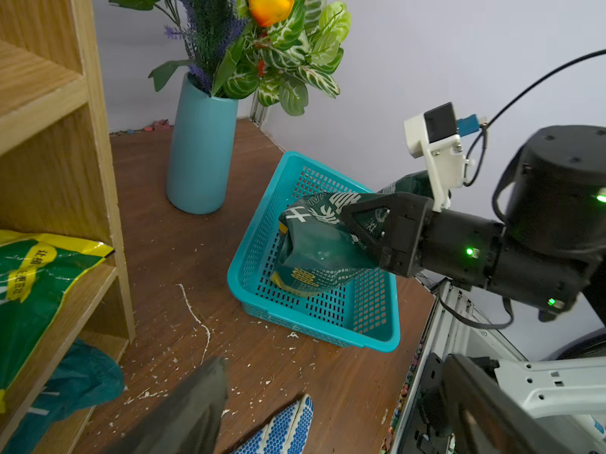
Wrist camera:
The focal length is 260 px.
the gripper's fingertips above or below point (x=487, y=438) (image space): Above
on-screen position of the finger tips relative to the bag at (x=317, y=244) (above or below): Below
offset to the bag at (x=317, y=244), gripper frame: 0.013 m left, 0.047 m down, 0.161 m forward
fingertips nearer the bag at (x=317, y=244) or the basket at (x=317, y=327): The bag
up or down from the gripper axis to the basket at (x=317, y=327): Down
